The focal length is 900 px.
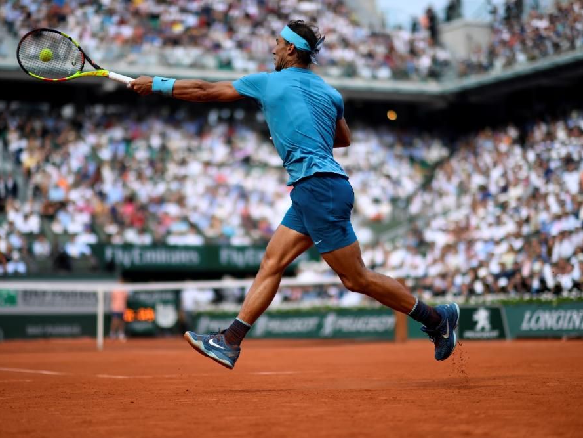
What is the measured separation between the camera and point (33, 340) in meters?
21.4

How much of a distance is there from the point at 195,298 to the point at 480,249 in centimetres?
813

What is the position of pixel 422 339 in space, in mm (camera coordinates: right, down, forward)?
(3166, 2911, 21965)

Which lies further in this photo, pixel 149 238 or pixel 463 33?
pixel 463 33

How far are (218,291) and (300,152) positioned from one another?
20.9m

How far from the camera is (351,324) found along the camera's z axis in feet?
72.9

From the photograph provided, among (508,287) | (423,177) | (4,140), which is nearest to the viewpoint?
(508,287)

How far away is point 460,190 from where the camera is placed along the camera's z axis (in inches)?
1181

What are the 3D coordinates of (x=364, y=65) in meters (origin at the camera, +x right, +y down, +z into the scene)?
(2.54, -5.32, 31.52)

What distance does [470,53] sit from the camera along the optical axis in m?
32.3

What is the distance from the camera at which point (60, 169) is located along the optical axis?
2638 centimetres

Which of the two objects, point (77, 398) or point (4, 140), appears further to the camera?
point (4, 140)

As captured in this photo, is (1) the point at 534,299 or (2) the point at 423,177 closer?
(1) the point at 534,299

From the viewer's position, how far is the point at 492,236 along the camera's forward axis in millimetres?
25423

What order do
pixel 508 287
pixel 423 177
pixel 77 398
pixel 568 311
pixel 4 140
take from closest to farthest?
pixel 77 398
pixel 568 311
pixel 508 287
pixel 4 140
pixel 423 177

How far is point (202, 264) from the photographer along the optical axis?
2598 cm

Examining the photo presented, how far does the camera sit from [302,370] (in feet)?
30.7

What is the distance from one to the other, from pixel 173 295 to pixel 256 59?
8.78 metres

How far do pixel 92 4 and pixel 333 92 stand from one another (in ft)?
78.8

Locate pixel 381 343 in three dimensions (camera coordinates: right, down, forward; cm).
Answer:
(198, 273, 1994)

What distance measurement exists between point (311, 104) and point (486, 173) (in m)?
23.4

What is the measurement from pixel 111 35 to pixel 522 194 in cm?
1328

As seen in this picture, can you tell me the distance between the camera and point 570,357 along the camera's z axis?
35.5ft
